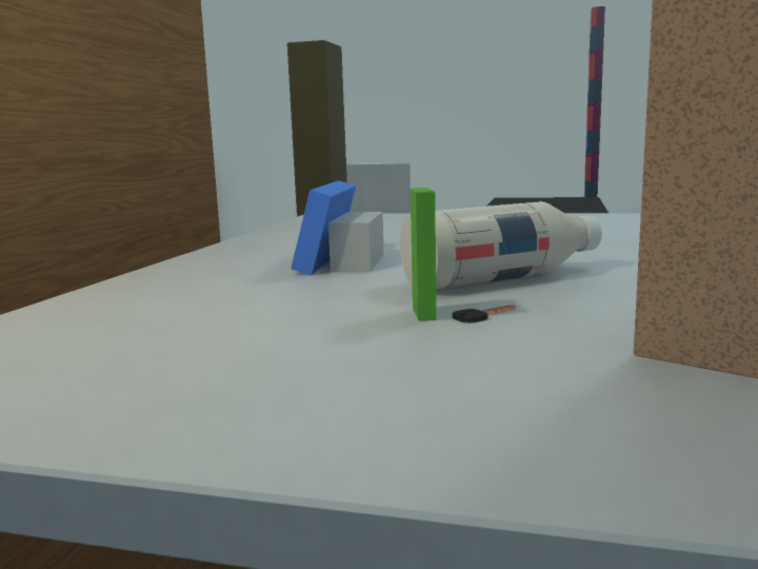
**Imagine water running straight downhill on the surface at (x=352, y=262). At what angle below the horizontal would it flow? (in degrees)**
90 degrees

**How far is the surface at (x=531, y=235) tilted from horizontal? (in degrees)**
73 degrees

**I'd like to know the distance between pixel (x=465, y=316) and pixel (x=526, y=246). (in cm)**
11.7 cm

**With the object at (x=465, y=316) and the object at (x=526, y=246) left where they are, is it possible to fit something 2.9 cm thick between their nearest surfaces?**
Yes

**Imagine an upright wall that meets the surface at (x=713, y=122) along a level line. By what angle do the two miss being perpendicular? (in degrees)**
90 degrees

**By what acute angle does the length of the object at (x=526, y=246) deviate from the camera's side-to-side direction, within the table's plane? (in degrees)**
25 degrees

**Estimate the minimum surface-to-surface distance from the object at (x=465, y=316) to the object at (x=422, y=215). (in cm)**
1.1 cm

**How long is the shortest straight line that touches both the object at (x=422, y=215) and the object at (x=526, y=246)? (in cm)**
2.9 cm

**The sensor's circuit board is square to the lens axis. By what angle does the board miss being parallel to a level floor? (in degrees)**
78 degrees

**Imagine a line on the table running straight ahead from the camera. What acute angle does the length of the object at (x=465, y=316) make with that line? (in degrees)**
60 degrees

